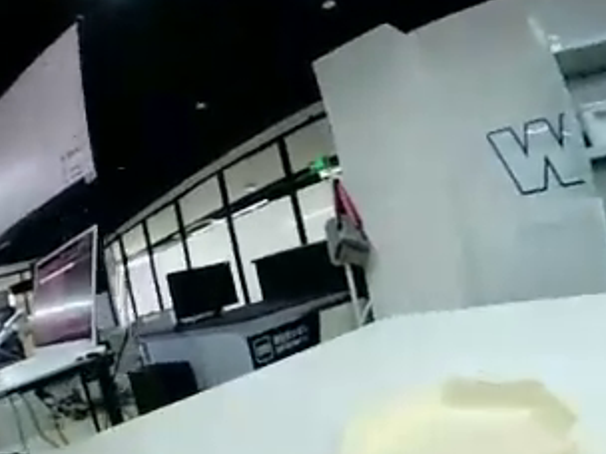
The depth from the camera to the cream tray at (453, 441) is 32.6 cm.
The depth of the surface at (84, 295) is 73.5 cm.
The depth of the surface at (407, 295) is 273.3 cm.
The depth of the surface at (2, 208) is 78.5 cm.
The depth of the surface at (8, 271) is 506.6 cm.
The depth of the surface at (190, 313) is 292.6 cm.
